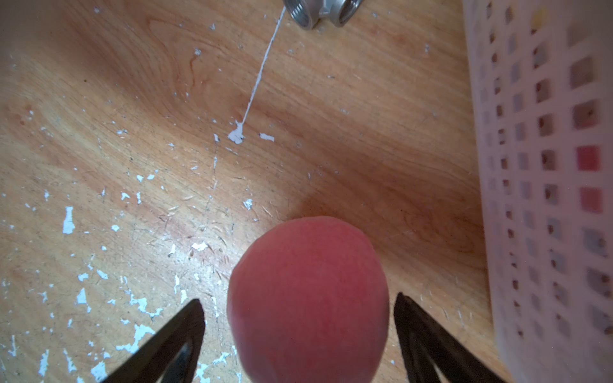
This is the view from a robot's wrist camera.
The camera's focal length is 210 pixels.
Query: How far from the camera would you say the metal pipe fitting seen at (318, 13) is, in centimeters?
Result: About 12.7 centimeters.
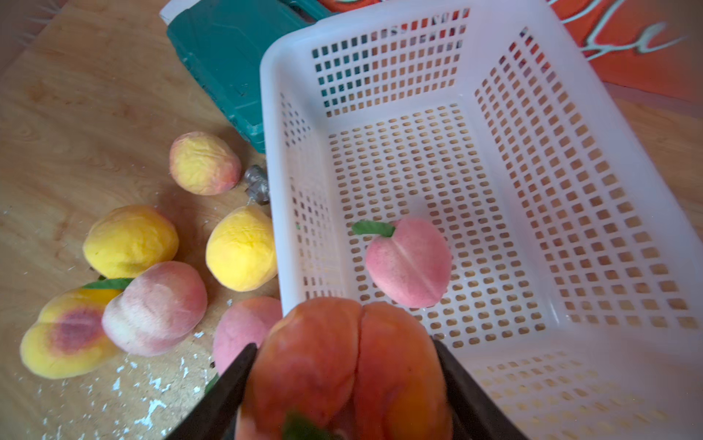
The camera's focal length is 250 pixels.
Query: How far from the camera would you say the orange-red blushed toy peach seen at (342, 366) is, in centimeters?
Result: About 6.8 centimeters.
